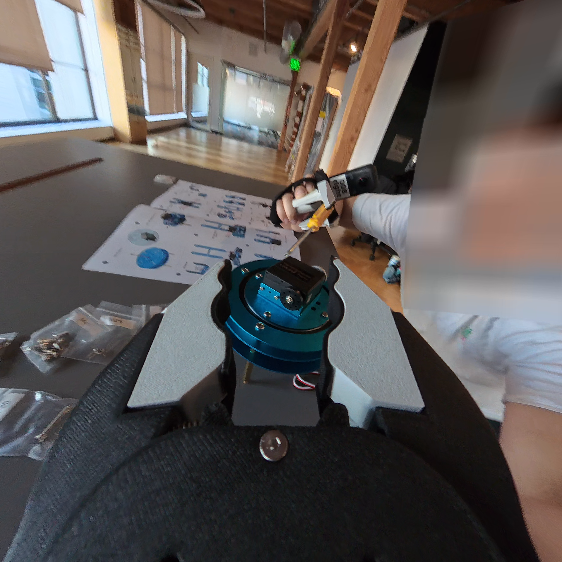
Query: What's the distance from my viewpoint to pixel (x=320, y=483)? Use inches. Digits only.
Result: 1.8
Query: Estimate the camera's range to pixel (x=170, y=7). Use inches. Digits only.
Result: 113.5
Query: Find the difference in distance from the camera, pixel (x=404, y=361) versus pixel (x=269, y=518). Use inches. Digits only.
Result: 1.2
